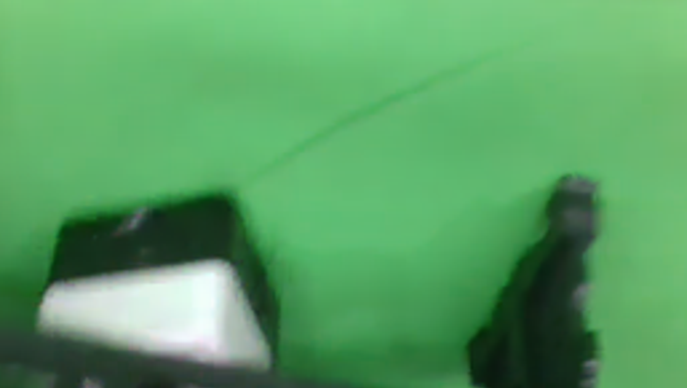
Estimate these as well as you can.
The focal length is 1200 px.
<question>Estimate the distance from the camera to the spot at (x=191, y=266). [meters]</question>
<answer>about 0.412 m</answer>
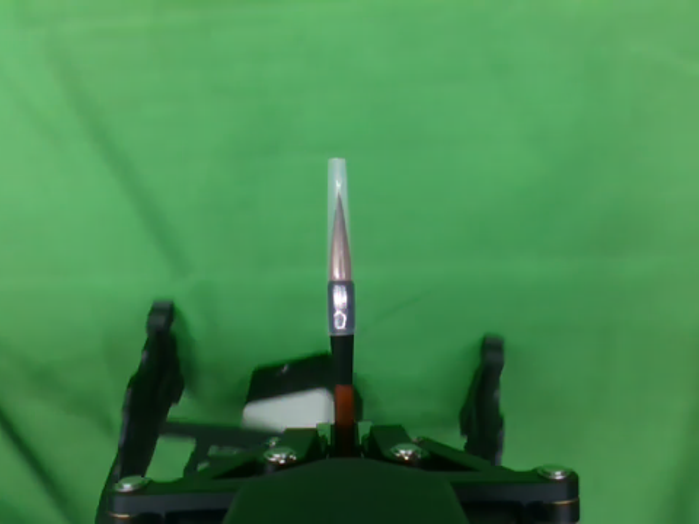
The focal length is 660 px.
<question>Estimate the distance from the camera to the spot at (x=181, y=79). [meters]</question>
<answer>about 0.356 m</answer>
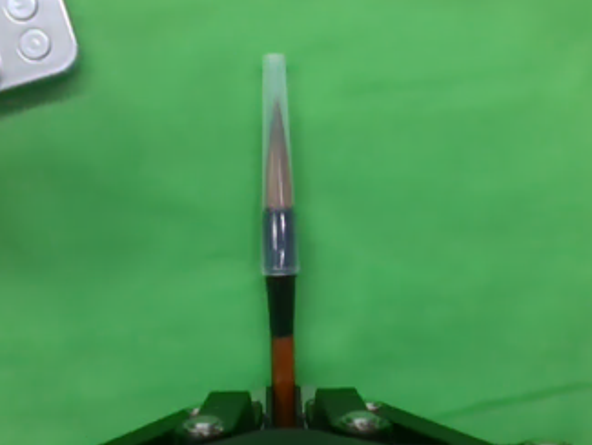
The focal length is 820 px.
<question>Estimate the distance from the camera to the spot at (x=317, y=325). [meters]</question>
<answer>about 0.269 m</answer>
